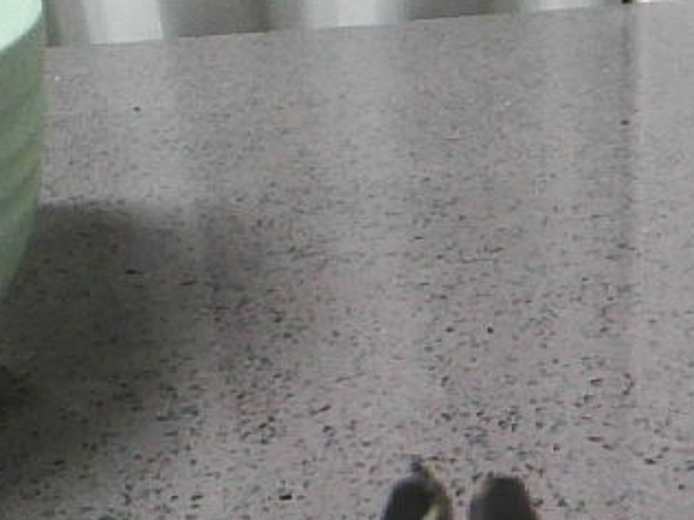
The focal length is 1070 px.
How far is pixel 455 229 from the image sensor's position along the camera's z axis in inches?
14.47

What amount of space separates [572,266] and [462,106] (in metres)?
0.168

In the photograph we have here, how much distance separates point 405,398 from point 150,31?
421 millimetres

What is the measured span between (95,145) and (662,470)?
1.026 feet

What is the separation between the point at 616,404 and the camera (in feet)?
0.868

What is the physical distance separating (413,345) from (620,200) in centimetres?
11.7

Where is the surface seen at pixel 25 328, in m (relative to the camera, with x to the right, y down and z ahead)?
(-0.095, 0.020, 0.333)

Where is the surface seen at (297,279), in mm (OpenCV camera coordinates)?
(-16, 6, 345)

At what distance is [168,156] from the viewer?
1.494 ft

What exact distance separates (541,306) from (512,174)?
105 millimetres

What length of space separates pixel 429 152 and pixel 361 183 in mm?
38

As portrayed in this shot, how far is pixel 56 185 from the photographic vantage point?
437 mm

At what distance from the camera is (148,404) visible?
0.287 m

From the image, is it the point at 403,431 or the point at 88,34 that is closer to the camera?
the point at 403,431

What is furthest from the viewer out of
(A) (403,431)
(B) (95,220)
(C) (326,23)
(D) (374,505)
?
(C) (326,23)

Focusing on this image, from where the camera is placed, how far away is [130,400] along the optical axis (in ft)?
0.952

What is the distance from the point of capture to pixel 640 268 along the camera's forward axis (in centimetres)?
32.8

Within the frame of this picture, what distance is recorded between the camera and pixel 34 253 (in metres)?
0.381

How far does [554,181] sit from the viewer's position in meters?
0.397

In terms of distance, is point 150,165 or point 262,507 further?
point 150,165

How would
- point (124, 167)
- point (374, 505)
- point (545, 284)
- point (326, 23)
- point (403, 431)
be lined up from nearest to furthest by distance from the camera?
point (374, 505) → point (403, 431) → point (545, 284) → point (124, 167) → point (326, 23)

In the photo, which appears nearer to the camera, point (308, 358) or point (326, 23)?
point (308, 358)

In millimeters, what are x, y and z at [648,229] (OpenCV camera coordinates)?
(101, -10, 352)
